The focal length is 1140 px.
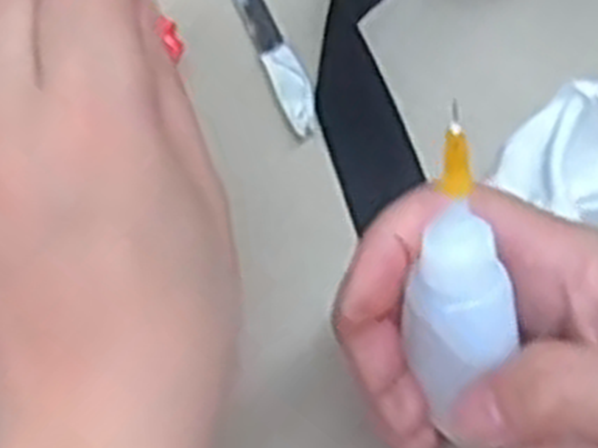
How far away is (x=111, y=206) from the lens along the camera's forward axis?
0.739 ft

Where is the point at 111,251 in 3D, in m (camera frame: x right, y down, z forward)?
(-0.037, 0.005, 0.227)

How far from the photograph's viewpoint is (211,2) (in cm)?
37.7

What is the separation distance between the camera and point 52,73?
226 millimetres

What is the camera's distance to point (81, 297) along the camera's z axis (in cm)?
22.9

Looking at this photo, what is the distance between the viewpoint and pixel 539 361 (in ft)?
0.821

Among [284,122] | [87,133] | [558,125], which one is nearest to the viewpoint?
[87,133]

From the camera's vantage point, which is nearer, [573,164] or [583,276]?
[583,276]

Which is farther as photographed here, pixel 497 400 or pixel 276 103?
pixel 276 103

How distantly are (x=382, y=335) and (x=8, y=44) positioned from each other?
0.117 m

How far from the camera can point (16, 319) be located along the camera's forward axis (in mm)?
235

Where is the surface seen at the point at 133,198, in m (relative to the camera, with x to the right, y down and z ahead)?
(-0.033, -0.005, 0.228)

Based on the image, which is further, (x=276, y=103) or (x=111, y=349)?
(x=276, y=103)

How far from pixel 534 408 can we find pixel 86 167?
0.109 metres

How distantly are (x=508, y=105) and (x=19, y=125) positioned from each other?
0.184 m

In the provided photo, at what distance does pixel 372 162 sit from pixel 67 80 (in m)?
0.145

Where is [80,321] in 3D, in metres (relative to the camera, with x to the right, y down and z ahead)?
(-0.044, 0.020, 0.230)

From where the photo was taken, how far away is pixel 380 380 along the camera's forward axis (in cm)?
28.6

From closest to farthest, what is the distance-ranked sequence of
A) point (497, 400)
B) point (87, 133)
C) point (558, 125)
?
point (87, 133), point (497, 400), point (558, 125)

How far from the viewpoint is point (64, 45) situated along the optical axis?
0.228 meters

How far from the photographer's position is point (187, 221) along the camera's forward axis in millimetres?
240

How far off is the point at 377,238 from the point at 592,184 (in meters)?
0.084
